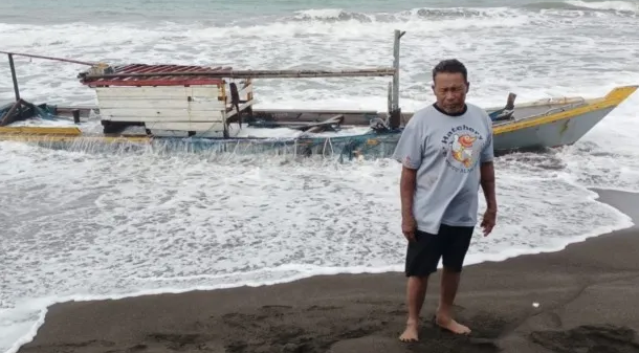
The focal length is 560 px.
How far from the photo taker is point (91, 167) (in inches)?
306

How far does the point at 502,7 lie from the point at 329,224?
126ft

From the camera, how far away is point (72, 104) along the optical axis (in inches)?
475

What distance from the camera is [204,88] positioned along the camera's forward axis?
7.61m

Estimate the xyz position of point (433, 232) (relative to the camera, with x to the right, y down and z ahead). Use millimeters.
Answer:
(599, 293, 2951)

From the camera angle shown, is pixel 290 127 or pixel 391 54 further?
pixel 391 54

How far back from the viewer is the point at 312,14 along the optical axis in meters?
34.8

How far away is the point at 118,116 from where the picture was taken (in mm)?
8197

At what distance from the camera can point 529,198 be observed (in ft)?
21.0

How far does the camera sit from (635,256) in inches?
194

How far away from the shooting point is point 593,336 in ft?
11.1

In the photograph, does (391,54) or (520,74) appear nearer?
(520,74)

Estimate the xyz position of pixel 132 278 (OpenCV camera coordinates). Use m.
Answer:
(-1.57, 0.86, 4.75)

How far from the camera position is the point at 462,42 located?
76.0 feet

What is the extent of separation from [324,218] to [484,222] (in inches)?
112

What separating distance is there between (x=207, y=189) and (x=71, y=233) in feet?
5.66

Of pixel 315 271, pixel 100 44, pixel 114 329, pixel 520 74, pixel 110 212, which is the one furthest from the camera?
pixel 100 44

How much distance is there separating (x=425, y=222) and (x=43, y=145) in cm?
716

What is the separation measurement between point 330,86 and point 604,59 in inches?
369

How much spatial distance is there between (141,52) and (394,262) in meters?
18.1

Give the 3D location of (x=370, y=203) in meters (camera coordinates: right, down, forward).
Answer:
(0.58, 0.31, 6.36)

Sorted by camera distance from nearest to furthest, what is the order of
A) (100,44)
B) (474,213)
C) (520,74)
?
(474,213), (520,74), (100,44)

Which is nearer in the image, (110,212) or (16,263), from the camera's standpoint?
(16,263)
